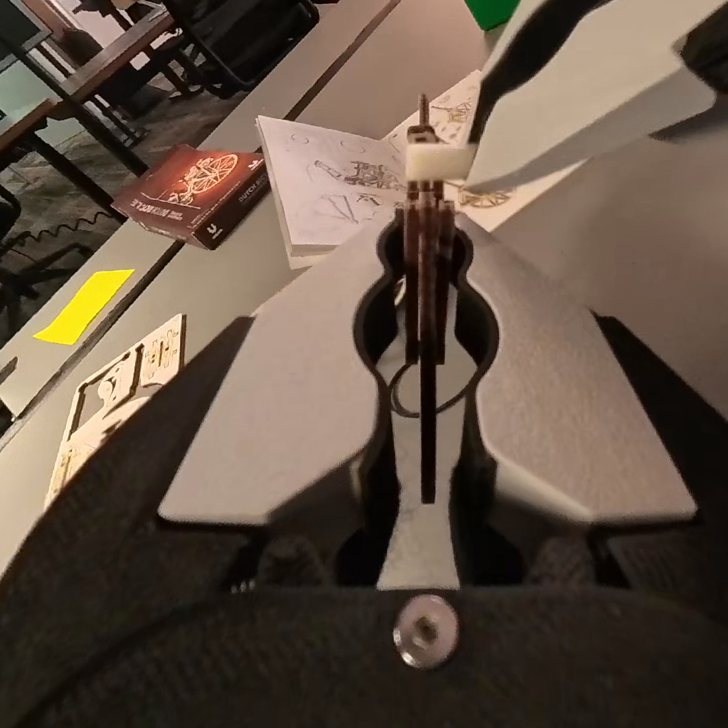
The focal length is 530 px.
### Which lies at a shorter distance from the camera: point column 231, row 419 or the thin brown wooden wheel assembly at column 425, row 293? Format: JSON
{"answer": "point column 231, row 419"}

### Which lies at a shorter distance from the camera: point column 655, row 151 or point column 143, row 72? Format: JSON
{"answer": "point column 655, row 151"}

### Which lies at a shorter distance from the camera: point column 224, row 233 or point column 116, row 65? Format: JSON
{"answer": "point column 224, row 233"}

### Which lies at a shorter distance from the camera: point column 157, row 154 or point column 218, row 27? Format: JSON
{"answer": "point column 218, row 27"}

